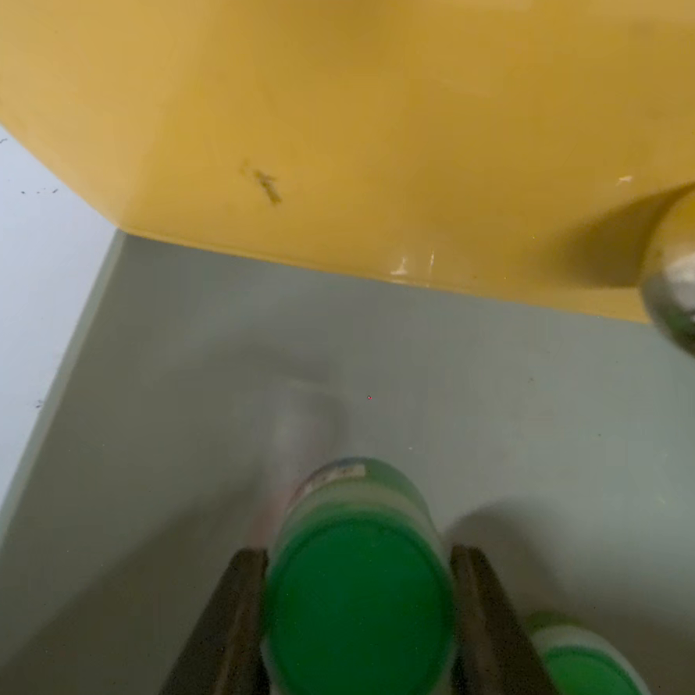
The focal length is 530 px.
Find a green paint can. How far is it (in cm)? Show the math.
Position in the image: (359, 614)
Opposite edges: (265, 594), (451, 594)
Size in pixels = 451 - 265 = 186 px
Physical size ≈ 2.9 cm
Depth = focal length · physical size / size in pixels = 530 · 2.9 / 186 = 8.3 cm
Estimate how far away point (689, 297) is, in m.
0.06
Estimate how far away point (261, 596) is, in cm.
8.2
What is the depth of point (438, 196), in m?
0.07
